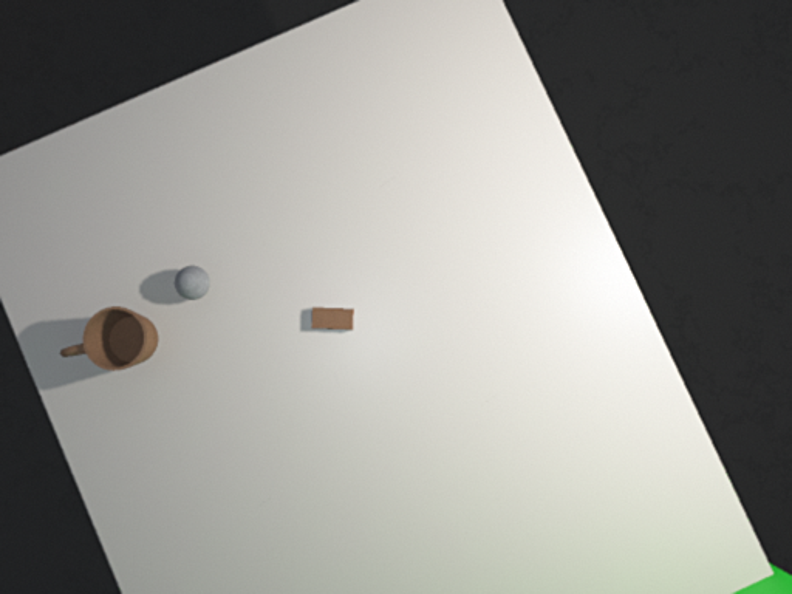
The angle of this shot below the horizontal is 86°.
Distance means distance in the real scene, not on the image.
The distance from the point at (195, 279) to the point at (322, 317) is 0.161 metres.
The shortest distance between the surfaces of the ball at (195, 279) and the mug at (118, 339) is 0.049 metres.
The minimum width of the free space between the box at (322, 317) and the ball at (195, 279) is 0.130 metres.
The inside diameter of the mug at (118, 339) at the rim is 0.069 metres.
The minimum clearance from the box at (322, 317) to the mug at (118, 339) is 0.192 metres.
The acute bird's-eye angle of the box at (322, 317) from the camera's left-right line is 2°.
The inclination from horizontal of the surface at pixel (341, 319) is 0°.
